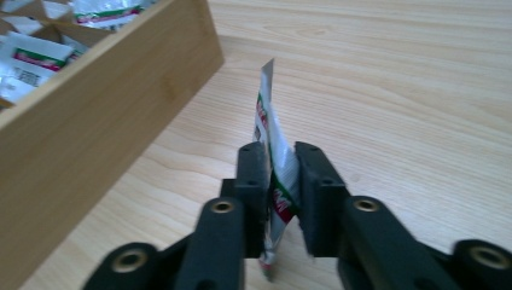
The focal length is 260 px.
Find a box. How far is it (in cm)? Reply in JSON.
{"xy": [82, 126], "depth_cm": 15.1}
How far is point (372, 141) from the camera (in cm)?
17.1
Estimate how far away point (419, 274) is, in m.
0.047
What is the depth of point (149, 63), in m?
0.179
